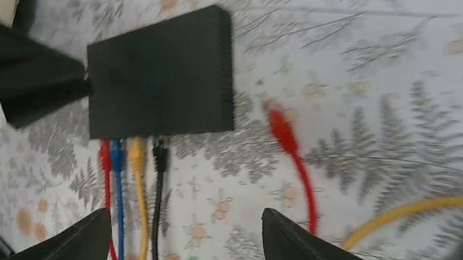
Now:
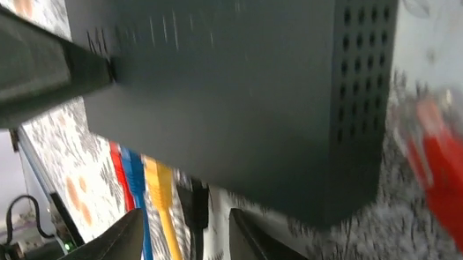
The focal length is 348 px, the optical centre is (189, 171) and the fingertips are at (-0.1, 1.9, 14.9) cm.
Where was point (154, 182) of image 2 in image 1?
[136, 155]
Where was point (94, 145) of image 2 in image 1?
[69, 166]
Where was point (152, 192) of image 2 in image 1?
[133, 164]
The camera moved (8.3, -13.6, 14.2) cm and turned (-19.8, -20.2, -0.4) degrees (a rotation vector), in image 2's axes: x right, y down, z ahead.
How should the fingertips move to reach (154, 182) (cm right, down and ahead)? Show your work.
Match in image 1: (136, 155)
Lens distortion: small
Without the rotation = (136, 155) rotated by (19.8, 20.2, 0.4) degrees = (263, 25)
Disparity in y = 25 - 182 = -157 px
Pixels from centre = 25 - 171 = -146 px
Depth = (focal length × move down - pixels from centre × move ahead) / disparity = (348 × (-13.6) - (-146) × 14.2) / (-157) = (-4732.8 - (-2073.2)) / (-157) = -2659.6 / (-157) = 16.9 cm
Right of the camera = (x - centre x) × depth / focal length = (154 - 189) × 16.9 / 348 = -1.7 cm
Down from the camera = (y - centre y) × depth / focal length = (182 - 171) × 16.9 / 348 = 0.5 cm
Offset = (right, down, depth) - fingertips = (-1.7, 0.5, 16.9) - (-0.1, 1.9, 14.9) = (-1.6, -1.4, 2.0) cm
Between the fingers? no
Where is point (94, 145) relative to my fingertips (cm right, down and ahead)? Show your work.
Match in image 1: (69, 166)
Lens distortion: small
Without the rotation = (69, 166) rotated by (19.8, 20.2, 0.4) degrees = (194, 42)
Disparity in y = 42 - 145 = -103 px
Pixels from centre = 42 - 171 = -129 px
Depth = (focal length × move down - pixels from centre × move ahead) / disparity = (348 × (-13.6) - (-129) × 14.2) / (-103) = (-4732.8 - (-1831.8)) / (-103) = -2901 / (-103) = 28.2 cm
Right of the camera = (x - centre x) × depth / focal length = (94 - 189) × 28.2 / 348 = -7.7 cm
Down from the camera = (y - centre y) × depth / focal length = (145 - 171) × 28.2 / 348 = -2.1 cm
Offset = (right, down, depth) - fingertips = (-7.7, -2.1, 28.2) - (-0.1, 1.9, 14.9) = (-7.6, -4.0, 13.3) cm
Between the fingers? no
